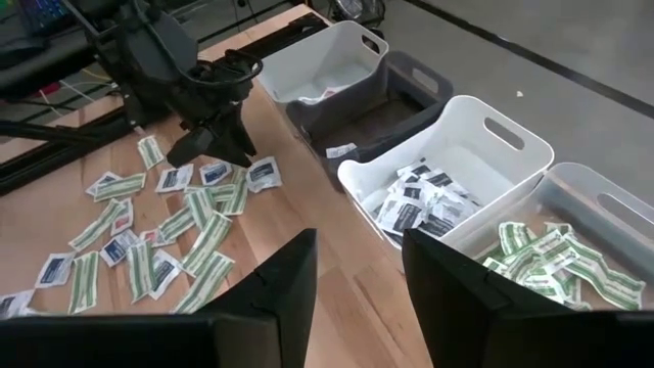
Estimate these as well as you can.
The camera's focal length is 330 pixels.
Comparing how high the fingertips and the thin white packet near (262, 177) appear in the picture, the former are lower.
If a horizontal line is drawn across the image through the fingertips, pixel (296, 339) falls below it.
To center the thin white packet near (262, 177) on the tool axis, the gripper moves 11.7 cm to the left and 10.8 cm down.
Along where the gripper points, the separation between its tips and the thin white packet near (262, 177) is 36.5 cm.
